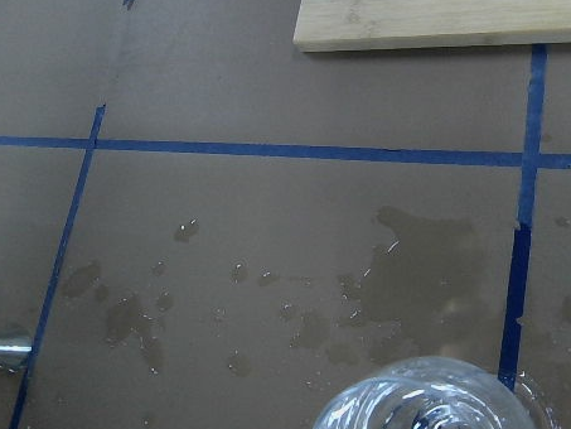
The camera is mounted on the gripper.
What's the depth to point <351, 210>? Depth: 42.4 cm.
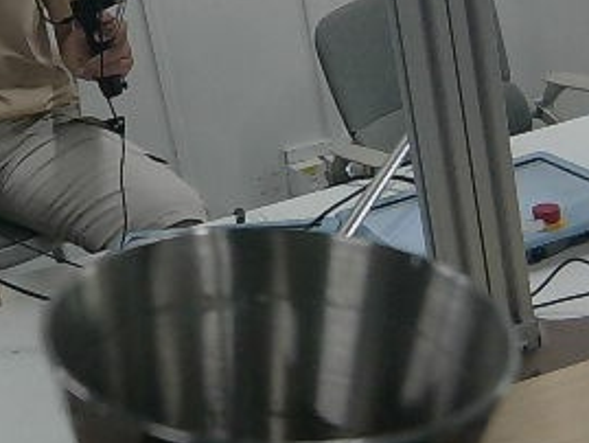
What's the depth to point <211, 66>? Depth: 267.0 cm.
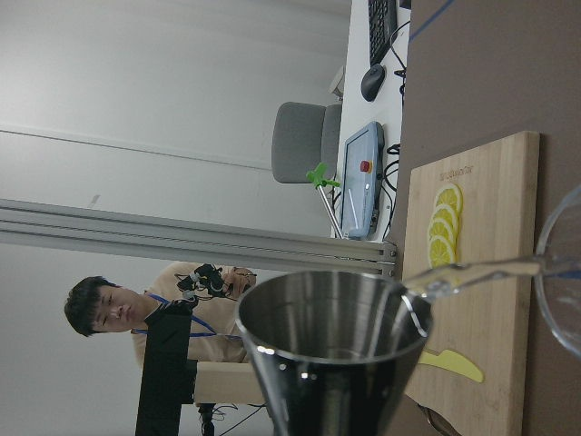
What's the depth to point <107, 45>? Depth: 256.7 cm.
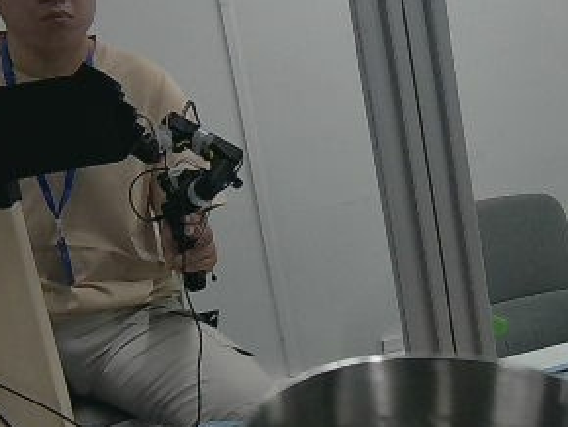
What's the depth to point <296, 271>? Depth: 267.2 cm.
